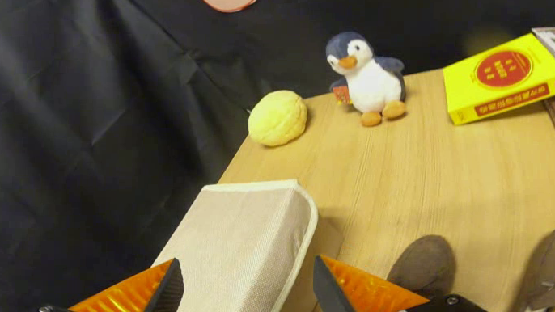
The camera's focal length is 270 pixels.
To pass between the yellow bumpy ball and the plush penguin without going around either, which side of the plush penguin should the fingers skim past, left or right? Left
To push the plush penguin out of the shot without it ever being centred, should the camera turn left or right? Left
